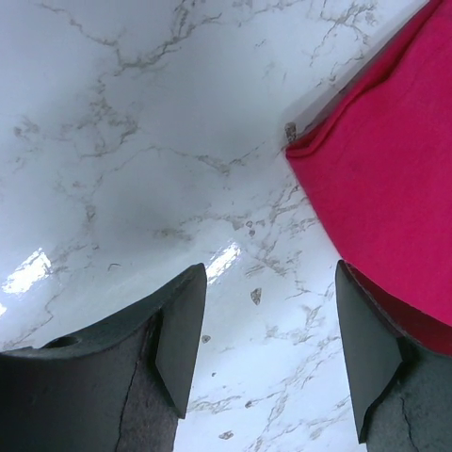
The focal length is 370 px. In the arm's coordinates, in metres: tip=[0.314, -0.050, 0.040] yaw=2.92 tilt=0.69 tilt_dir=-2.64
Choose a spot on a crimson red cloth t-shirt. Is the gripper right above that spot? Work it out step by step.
Crimson red cloth t-shirt: pixel (433, 176)
Spot straight below the gripper: (235, 244)
Offset right in the picture ≈ 0.134 m
Offset up in the picture ≈ 0.011 m
Picture right, in the arm's axes = (cos(yaw), sin(yaw)) = (cos(2.92), sin(2.92)) = (-0.976, 0.220)
Picture up, in the arm's axes = (-sin(yaw), cos(yaw)) = (-0.220, -0.976)
Move = offset right × picture right + offset up × picture up = 0.134 × (-0.976, 0.220) + 0.011 × (-0.220, -0.976) = (-0.133, 0.019) m
Goal = tip + move = (0.314, -0.050) + (-0.133, 0.019) = (0.181, -0.031) m
Distance to move = √((-0.133)² + 0.019²) = 0.134 m
Lined up (within 0.02 m)? 0.134 ≥ 0.02, so no
